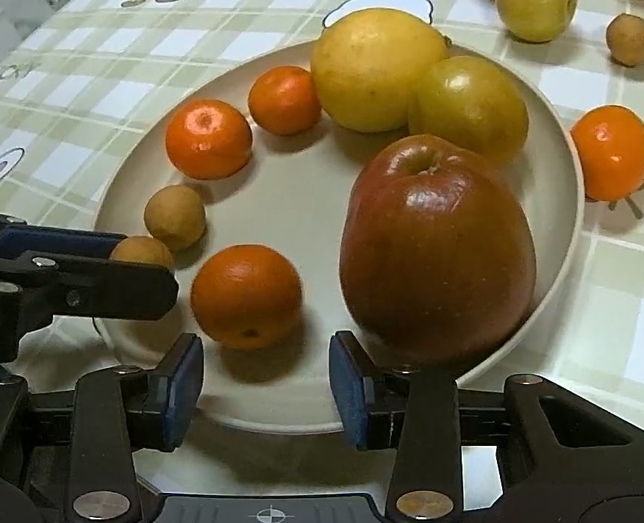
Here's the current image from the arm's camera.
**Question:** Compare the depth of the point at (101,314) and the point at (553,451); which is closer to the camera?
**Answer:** Comparing the point at (101,314) and the point at (553,451), the smaller distance from the camera belongs to the point at (553,451).

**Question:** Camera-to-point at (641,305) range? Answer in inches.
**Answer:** Measured from the camera, the point at (641,305) is 6.8 in away.

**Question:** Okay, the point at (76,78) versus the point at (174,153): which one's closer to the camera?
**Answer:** Between the point at (76,78) and the point at (174,153), the lens is nearest to the point at (174,153).

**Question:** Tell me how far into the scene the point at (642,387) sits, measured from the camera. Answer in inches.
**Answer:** Relative to the camera, the point at (642,387) sits at a depth of 6.2 in.

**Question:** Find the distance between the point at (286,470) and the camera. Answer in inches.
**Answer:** By my estimate, the point at (286,470) is 6.9 in from the camera.

